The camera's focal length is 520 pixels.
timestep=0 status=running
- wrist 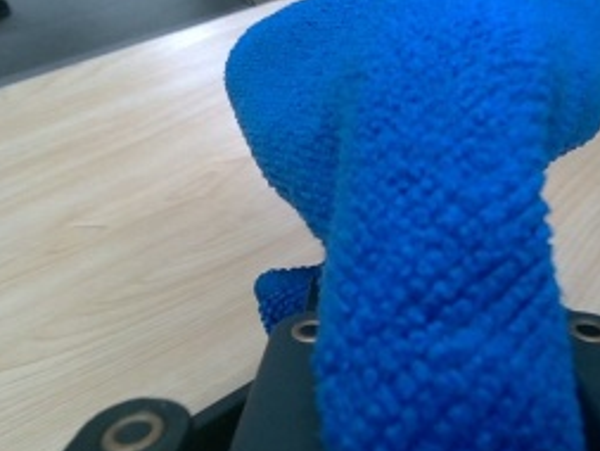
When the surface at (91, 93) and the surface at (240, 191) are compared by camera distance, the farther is the surface at (91, 93).
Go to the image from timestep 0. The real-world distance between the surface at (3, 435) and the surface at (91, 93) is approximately two hundred sixty millimetres.
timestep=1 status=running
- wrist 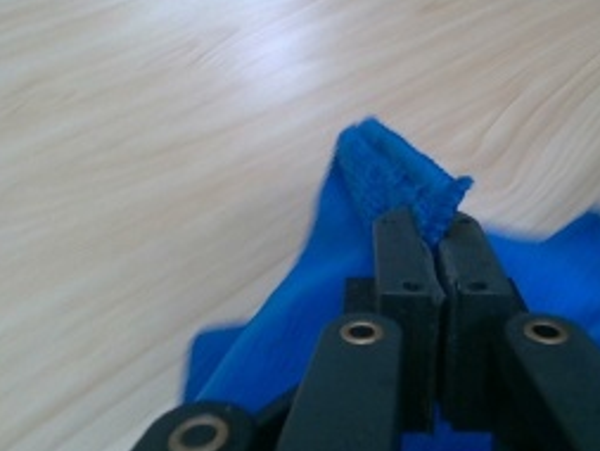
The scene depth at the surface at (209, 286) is two hundred fifteen millimetres.
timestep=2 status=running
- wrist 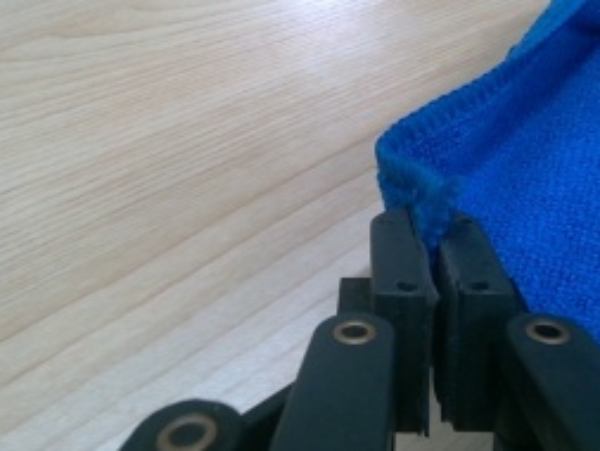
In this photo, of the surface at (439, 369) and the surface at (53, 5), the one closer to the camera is the surface at (439, 369).
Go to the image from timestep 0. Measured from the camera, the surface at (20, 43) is one thousand six hundred thirty millimetres away.
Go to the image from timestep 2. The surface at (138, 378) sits one hundred thirty-three millimetres from the camera.
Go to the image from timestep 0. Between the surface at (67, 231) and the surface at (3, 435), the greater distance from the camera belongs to the surface at (67, 231).
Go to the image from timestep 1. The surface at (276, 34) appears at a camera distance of three hundred thirteen millimetres.
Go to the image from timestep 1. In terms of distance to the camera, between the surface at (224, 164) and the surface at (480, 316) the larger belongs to the surface at (224, 164).
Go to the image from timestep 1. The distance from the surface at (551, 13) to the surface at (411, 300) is three hundred thirty millimetres.
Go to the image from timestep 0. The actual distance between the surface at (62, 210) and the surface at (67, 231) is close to nineteen millimetres.
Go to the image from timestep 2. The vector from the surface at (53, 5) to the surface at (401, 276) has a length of one hundred ninety millimetres.
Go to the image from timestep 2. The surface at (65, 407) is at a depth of one hundred thirty-one millimetres.
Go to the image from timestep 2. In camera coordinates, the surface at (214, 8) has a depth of two hundred five millimetres.
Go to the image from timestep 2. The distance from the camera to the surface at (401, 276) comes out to eighty-two millimetres.
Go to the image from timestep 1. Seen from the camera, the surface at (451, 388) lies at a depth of seventy-seven millimetres.
